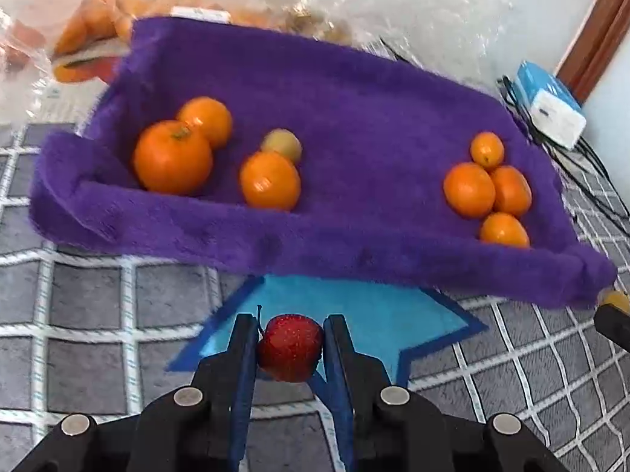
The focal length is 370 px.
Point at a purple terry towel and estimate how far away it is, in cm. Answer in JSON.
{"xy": [384, 129], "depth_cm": 28.8}
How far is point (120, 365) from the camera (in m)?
0.142
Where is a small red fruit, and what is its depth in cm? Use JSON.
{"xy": [289, 347], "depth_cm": 11.0}
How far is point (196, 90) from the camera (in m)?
0.257
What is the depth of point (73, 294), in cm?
15.3
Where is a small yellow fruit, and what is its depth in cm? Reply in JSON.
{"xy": [283, 142], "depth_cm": 21.6}
